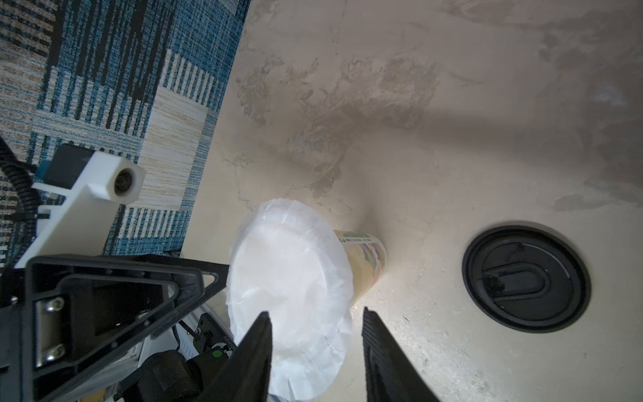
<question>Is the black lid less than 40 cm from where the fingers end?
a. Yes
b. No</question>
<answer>a. Yes</answer>
